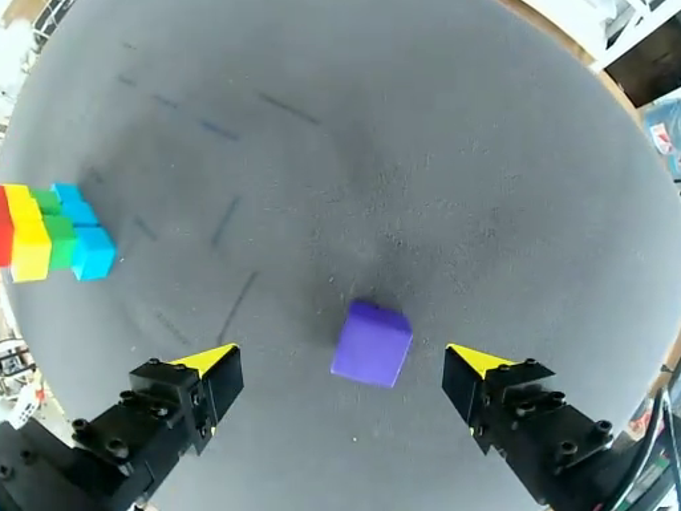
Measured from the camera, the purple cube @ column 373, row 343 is 0.116 m away.
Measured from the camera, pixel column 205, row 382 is 0.078 m away.
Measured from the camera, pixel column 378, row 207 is 0.143 m away.
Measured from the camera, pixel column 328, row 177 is 0.146 m away.
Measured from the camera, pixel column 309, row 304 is 0.151 m away.
